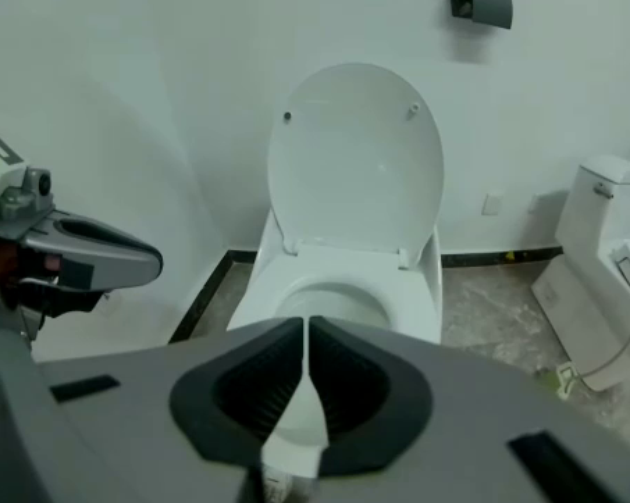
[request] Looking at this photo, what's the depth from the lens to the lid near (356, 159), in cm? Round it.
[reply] About 39 centimeters.
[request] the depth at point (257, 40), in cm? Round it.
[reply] About 44 centimeters.
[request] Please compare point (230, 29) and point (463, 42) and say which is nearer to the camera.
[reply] The nearer one is point (463, 42).
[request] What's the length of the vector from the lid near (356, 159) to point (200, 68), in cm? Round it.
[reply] Best guess: 67 centimeters.
